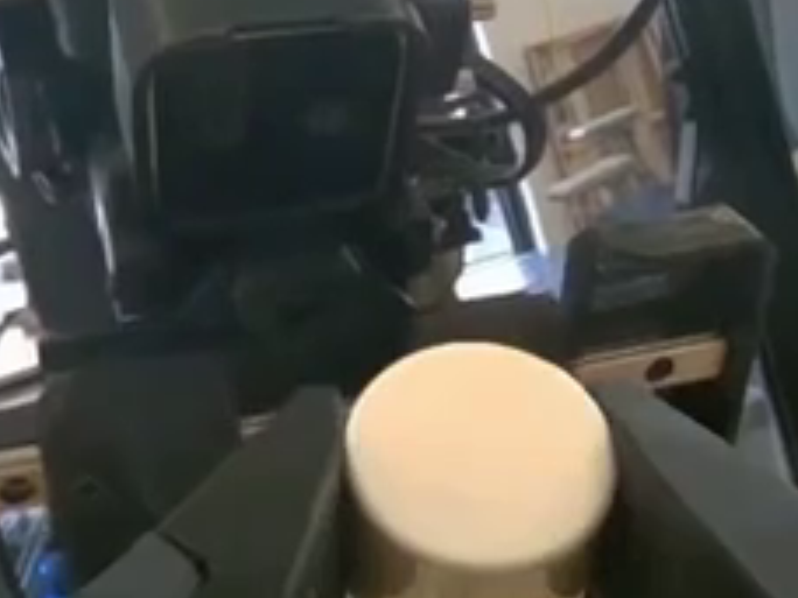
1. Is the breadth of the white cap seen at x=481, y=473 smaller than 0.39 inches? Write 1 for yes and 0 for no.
0
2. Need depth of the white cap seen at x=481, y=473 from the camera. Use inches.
about 3.5 inches
